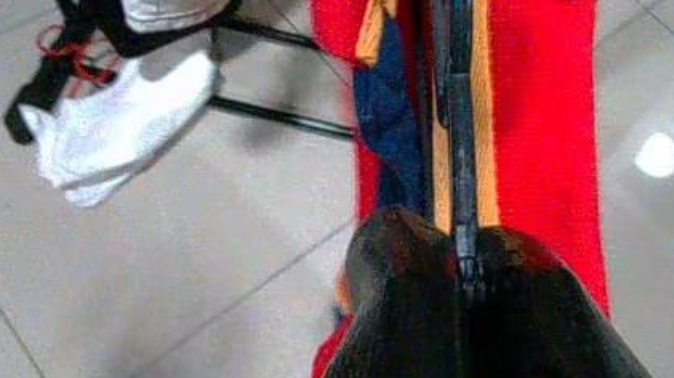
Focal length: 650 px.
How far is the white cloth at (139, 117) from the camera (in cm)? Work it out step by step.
Actual size ≈ 24.5 cm
Edges: (39, 168), (216, 80)
Size in the image = √((216 − 39)² + (168 − 80)²) = 198 px
Distance from the camera = focal length × actual size / size in the image = 650 × 24.5 / 198 = 80.4 cm
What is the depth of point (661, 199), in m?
0.910
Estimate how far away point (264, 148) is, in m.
0.866
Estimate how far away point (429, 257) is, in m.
0.080
